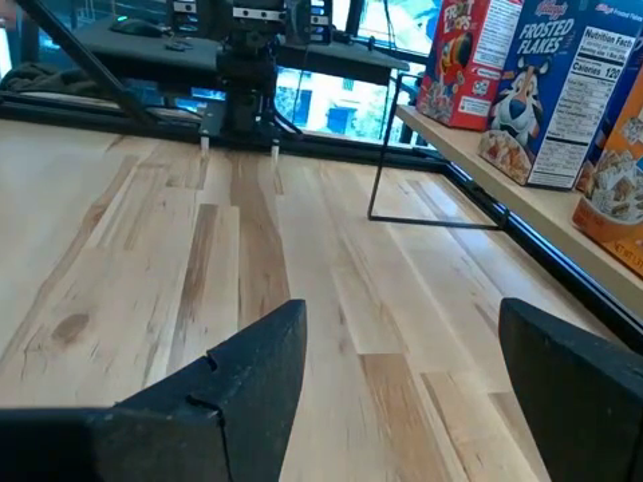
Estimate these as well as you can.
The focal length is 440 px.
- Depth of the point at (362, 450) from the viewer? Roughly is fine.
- 0.26 m
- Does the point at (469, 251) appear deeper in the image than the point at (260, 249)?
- yes
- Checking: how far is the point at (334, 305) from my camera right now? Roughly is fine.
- 0.38 m
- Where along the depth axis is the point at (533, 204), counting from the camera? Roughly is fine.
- 0.25 m
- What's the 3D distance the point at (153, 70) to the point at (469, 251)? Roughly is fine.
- 0.83 m
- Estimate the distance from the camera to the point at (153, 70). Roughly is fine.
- 1.00 m
